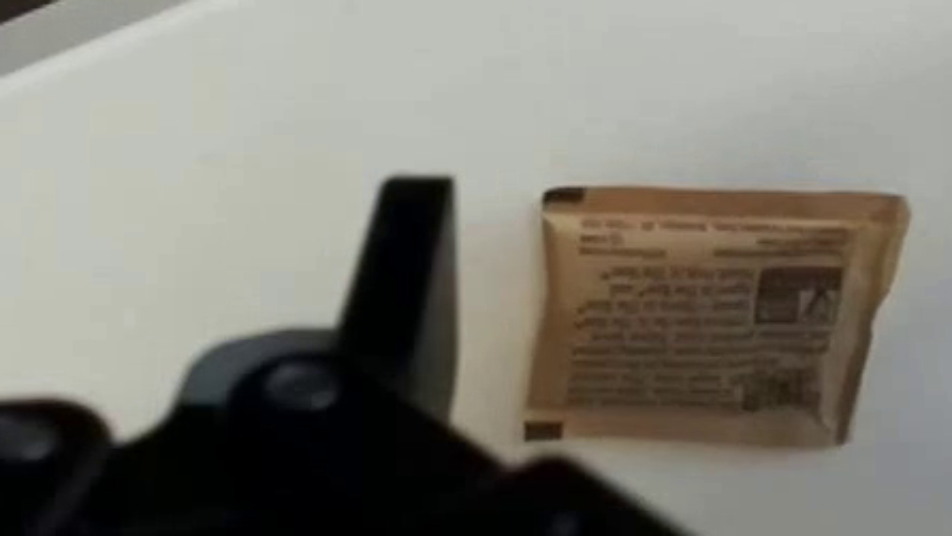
(1) Before I pick it up, is the brown sachet wider than 1 inch? Reply YES or NO.
Solution: YES
(2) How far does the camera sit from the brown sachet?
Solution: The depth is 10.1 inches.
